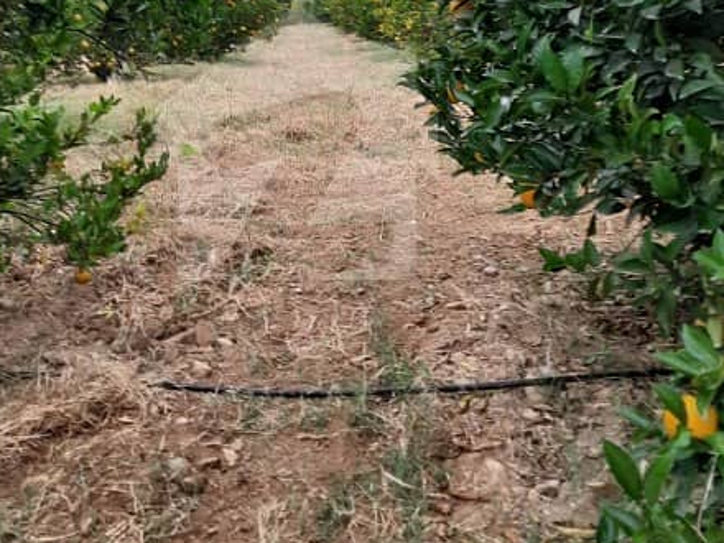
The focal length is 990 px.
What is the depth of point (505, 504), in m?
2.577
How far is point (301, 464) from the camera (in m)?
2.754
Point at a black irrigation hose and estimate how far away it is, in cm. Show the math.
Location: (407, 390)
Opposite edges: (150, 385), (668, 371)
Size in the image = sqrt((668 - 150)^2 + (385 - 371)^2) = 518 px
True size ≈ 155.0 cm
Depth = focal length * true size / size in the image = 990 * 155.0 / 518 = 296.2 cm
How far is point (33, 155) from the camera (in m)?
2.905
